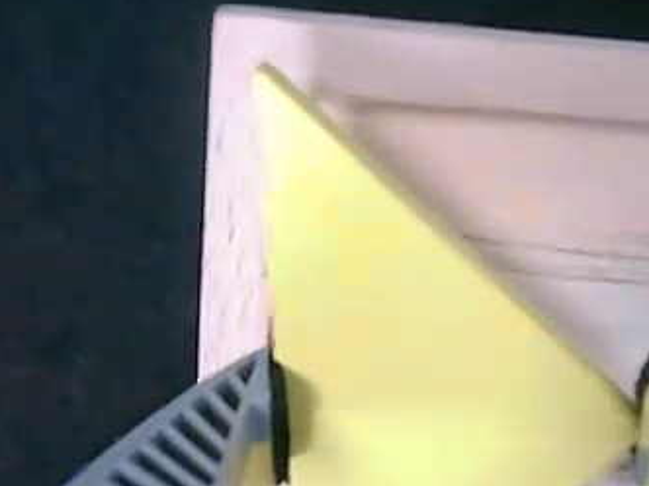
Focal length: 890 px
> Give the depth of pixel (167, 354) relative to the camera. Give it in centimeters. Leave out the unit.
13.7
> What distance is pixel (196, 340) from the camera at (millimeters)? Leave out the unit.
136
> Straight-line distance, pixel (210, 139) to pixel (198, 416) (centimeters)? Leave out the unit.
3.8
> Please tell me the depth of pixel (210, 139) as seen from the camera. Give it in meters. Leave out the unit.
0.123
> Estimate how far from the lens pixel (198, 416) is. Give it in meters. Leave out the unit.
0.112
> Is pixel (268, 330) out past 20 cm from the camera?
No
